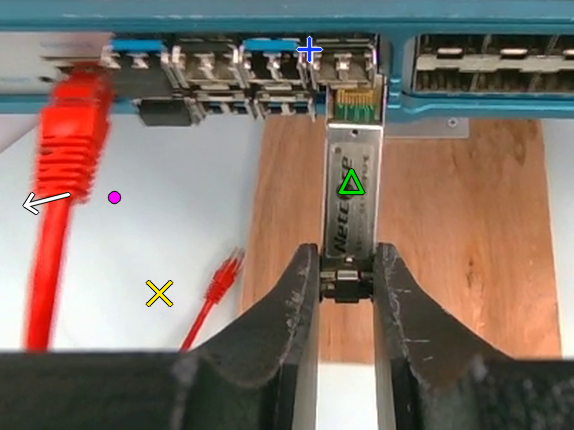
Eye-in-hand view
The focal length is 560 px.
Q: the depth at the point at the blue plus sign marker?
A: 0.117 m.
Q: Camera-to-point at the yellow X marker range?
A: Roughly 0.424 m.
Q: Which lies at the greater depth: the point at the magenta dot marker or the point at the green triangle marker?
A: I think the point at the magenta dot marker.
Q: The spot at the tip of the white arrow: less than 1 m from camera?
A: yes
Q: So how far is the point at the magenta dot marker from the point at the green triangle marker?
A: roughly 0.356 m
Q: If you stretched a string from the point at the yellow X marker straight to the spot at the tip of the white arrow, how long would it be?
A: approx 0.141 m
